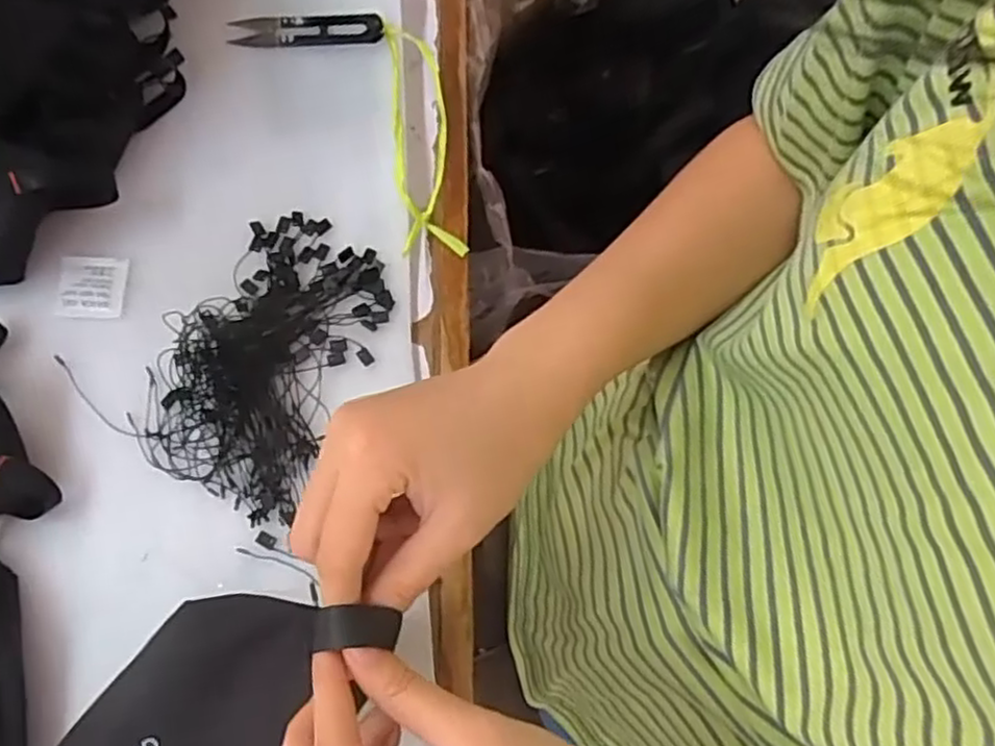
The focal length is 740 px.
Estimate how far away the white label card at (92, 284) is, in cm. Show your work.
Edge pixels: (57, 288), (127, 288)
True size ~ 4.2 cm
Size in the image = 127 - 57 = 70 px
Depth = focal length * true size / size in the image = 740 * 4.2 / 70 = 44.4 cm
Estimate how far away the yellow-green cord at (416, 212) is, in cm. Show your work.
Edge pixels: (403, 28), (434, 240)
True size ~ 13.5 cm
Size in the image = sqrt((434 - 403)**2 + (240 - 28)**2) = 214 px
Depth = focal length * true size / size in the image = 740 * 13.5 / 214 = 46.7 cm
